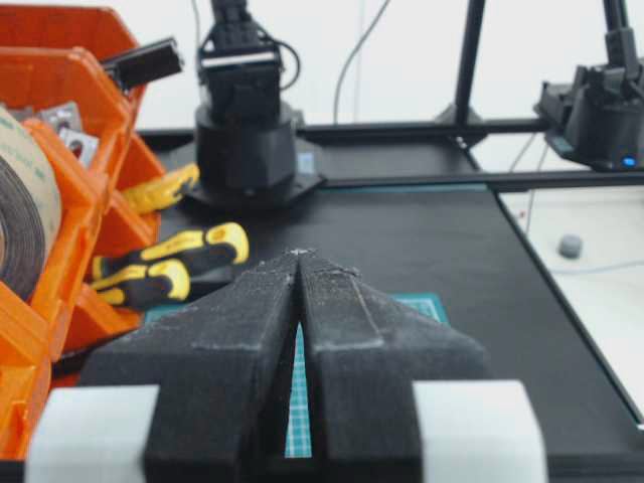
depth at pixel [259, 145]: 0.735 m
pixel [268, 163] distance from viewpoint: 0.752 m
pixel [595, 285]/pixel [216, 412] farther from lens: pixel [595, 285]
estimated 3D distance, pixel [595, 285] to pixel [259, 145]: 1.456 m
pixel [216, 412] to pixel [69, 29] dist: 0.446 m
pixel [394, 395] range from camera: 0.072 m
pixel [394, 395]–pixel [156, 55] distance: 0.374 m
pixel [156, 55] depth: 0.405 m
